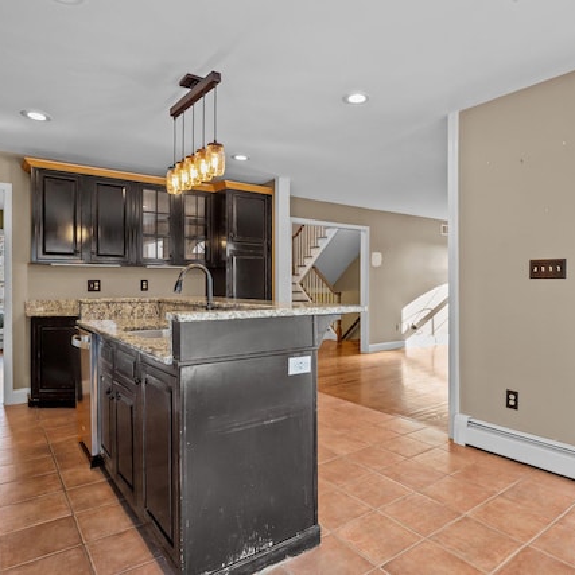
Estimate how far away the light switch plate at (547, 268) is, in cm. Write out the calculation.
Endpoints: (528, 268), (566, 268)
Actual span ≈ 23.9 cm
Apparent span = 566 − 528 = 38 px
Focal length ≈ 450 px
Distance = focal length × actual span ÷ apparent span = 450 × 23.9 ÷ 38 = 283.0 cm
